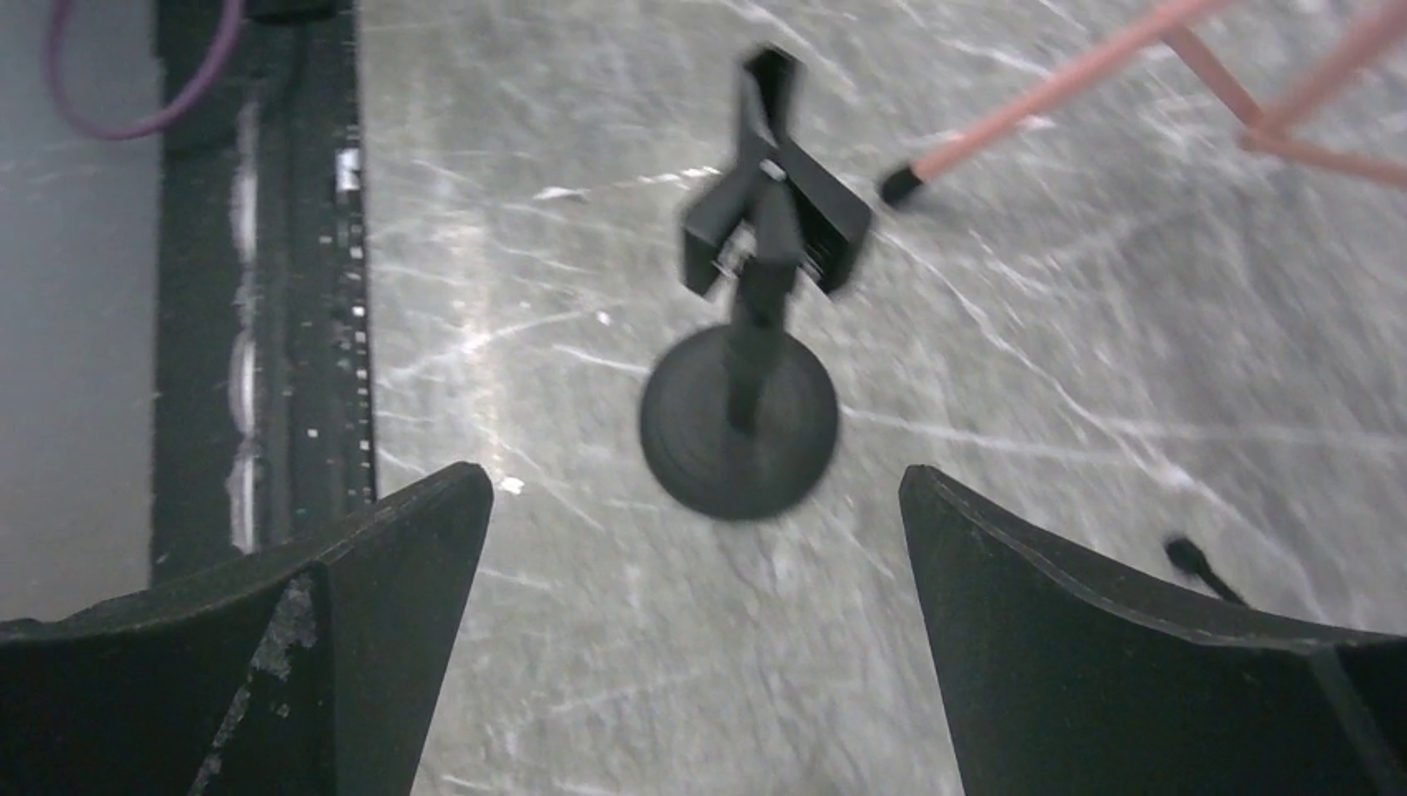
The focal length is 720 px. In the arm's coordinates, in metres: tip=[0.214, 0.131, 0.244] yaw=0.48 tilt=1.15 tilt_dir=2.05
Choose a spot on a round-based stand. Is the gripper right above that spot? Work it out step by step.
Round-based stand: pixel (735, 473)
Spot straight below the gripper: (705, 557)
Gap right in the picture: about 0.016 m
Gap up in the picture: about 0.044 m
Picture right, in the arm's axes = (cos(yaw), sin(yaw)) = (cos(0.48), sin(0.48)) = (0.887, 0.462)
Picture up, in the arm's axes = (-sin(yaw), cos(yaw)) = (-0.462, 0.887)
Move = gap right * picture right + gap up * picture up = 0.016 * (0.887, 0.462) + 0.044 * (-0.462, 0.887) = (-0.006, 0.046) m
New position = tip + move = (0.214, 0.131) + (-0.006, 0.046) = (0.208, 0.177) m
Length of the move = sqrt((-0.006)^2 + 0.046^2) = 0.046 m
Lined up (within 0.02 m)? 0.046 >= 0.02, so no
